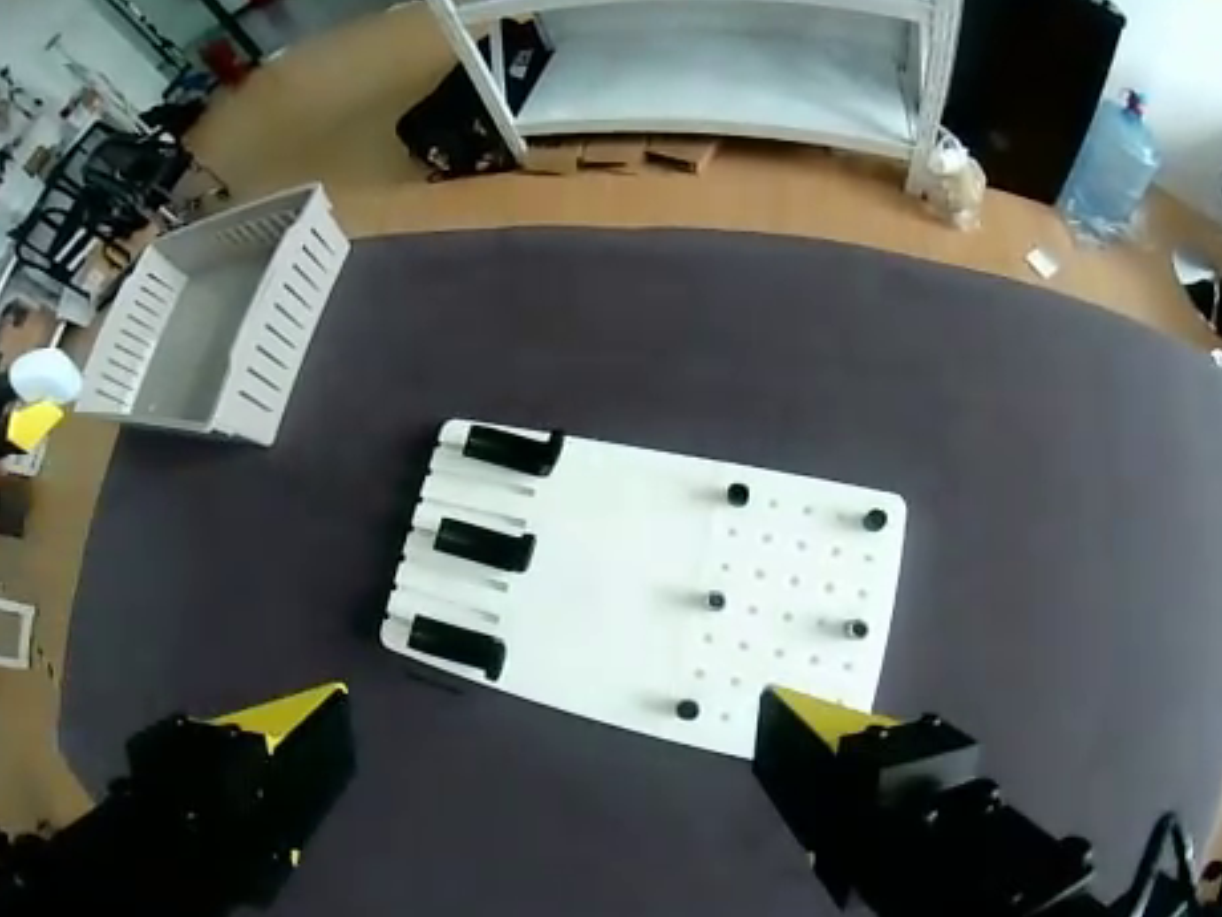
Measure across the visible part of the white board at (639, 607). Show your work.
Actual size ≈ 15.6 cm
Endpoints: (618, 724), (667, 454)
Apparent size = sqrt((667 - 618)^2 + (724 - 454)^2) = 274 px
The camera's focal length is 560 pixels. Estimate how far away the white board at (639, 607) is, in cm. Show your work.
Depth = focal length * actual size / apparent size = 560 * 15.6 / 274 = 31.9 cm
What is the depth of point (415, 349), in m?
0.413
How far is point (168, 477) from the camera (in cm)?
47.1
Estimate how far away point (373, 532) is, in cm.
37.8
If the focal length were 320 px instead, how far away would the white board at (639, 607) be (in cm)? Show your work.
Depth = focal length * actual size / apparent size = 320 * 15.6 / 274 = 18.2 cm
